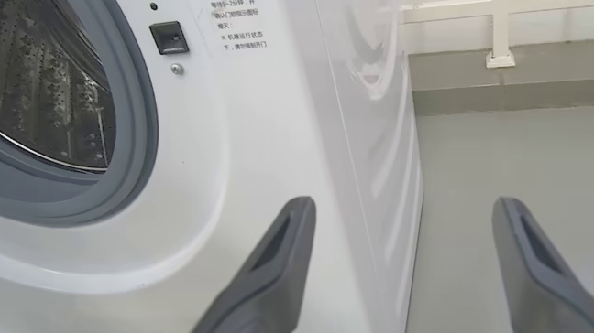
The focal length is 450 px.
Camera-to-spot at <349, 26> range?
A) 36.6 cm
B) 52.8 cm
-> A
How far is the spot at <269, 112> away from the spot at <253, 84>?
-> 2.1 cm
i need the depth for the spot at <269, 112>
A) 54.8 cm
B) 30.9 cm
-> B
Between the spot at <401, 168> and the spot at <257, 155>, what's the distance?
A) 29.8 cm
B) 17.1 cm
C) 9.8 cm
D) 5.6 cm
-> A
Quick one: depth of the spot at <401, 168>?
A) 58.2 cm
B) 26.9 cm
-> A
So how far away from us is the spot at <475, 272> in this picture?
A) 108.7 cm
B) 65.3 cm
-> B
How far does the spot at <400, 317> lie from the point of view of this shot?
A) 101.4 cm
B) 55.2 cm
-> B
